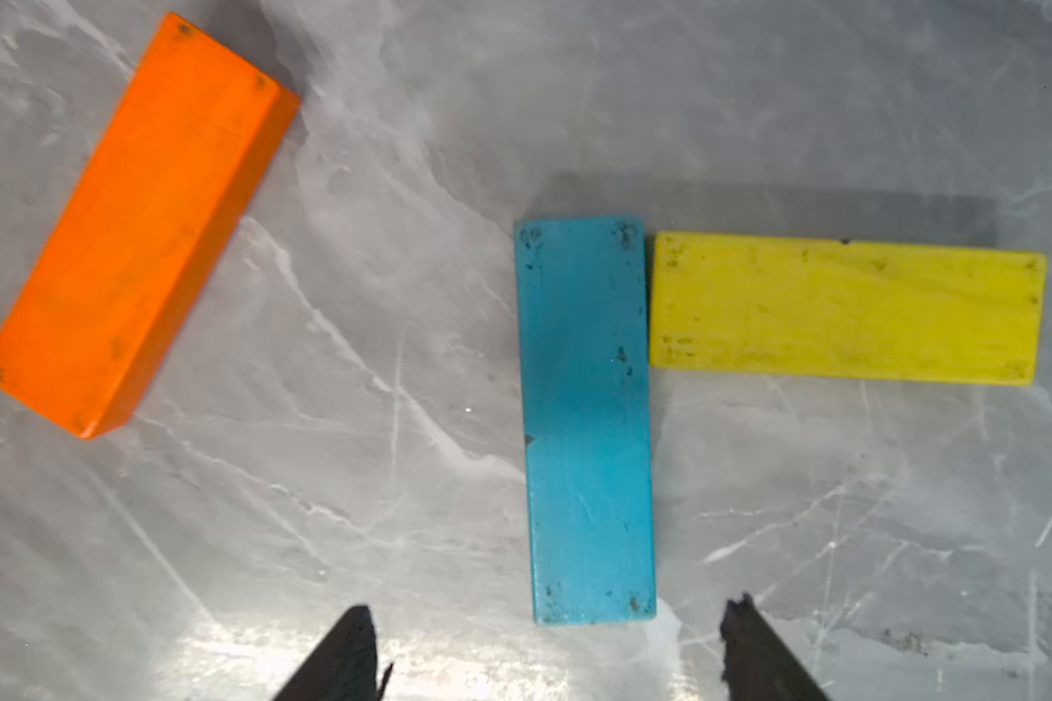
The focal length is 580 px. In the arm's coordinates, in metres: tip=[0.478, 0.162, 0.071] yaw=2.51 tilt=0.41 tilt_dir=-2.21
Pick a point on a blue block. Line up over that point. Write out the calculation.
Blue block: pixel (588, 422)
Where the gripper would land: (555, 534)
Gap right in the image ≈ 0.008 m
Gap up in the image ≈ 0.025 m
Image right, in the arm's axes = (cos(yaw), sin(yaw)) = (cos(2.51), sin(2.51)) = (-0.807, 0.590)
Image up, in the arm's axes = (-sin(yaw), cos(yaw)) = (-0.590, -0.807)
Move = gap right × image right + gap up × image up = 0.008 × (-0.807, 0.590) + 0.025 × (-0.590, -0.807) = (-0.021, -0.015) m
New position = tip + move = (0.478, 0.162) + (-0.021, -0.015) = (0.457, 0.147) m
Distance to move = √((-0.021)² + (-0.015)²) = 0.026 m
Lined up already (within 0.02 m)? 0.026 ≥ 0.02, so no
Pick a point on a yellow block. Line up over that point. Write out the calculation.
Yellow block: pixel (845, 307)
Where the gripper would land: (555, 534)
Gap right in the image ≈ 0.066 m
Gap up in the image ≈ 0.051 m
Image right, in the arm's axes = (cos(yaw), sin(yaw)) = (cos(2.51), sin(2.51)) = (-0.807, 0.590)
Image up, in the arm's axes = (-sin(yaw), cos(yaw)) = (-0.590, -0.807)
Move = gap right × image right + gap up × image up = 0.066 × (-0.807, 0.590) + 0.051 × (-0.590, -0.807) = (-0.083, -0.002) m
New position = tip + move = (0.478, 0.162) + (-0.083, -0.002) = (0.395, 0.160) m
Distance to move = √((-0.083)² + (-0.002)²) = 0.083 m
Lined up already (within 0.02 m)? 0.083 ≥ 0.02, so no
